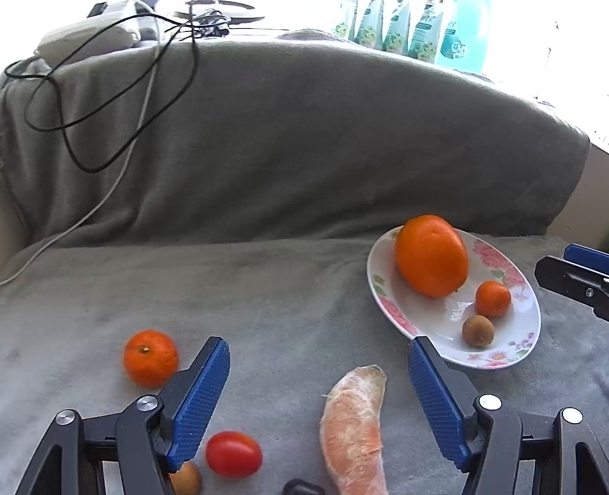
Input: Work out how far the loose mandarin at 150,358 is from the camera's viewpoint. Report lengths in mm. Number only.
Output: 175
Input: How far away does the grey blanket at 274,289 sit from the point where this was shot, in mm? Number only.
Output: 268
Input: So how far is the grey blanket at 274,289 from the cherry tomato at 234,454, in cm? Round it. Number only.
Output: 15
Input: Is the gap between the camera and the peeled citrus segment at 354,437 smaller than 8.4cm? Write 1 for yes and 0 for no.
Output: 0
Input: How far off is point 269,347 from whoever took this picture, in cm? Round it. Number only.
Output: 22
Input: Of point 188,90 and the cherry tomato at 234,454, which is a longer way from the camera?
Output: point 188,90
